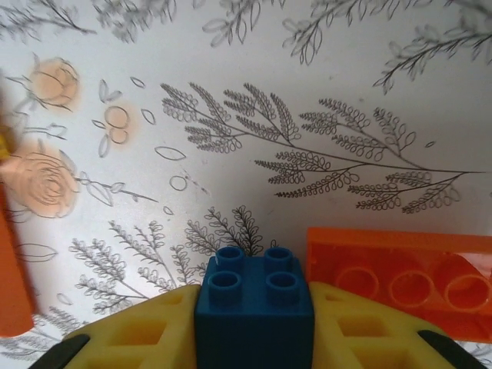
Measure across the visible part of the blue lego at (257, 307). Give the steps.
Physical span ≈ 3.0 cm
Endpoints: (195, 307), (312, 307)
Span in the image = 312 - 195 = 117 px
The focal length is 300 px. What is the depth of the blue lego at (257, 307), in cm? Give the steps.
Distance from the camera = focal length * physical span / span in the image = 300 * 3.0 / 117 = 7.7 cm
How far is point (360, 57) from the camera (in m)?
0.095
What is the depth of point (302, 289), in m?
0.084
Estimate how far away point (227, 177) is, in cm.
10.8
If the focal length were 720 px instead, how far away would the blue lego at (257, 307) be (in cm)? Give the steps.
Distance from the camera = focal length * physical span / span in the image = 720 * 3.0 / 117 = 18.5 cm
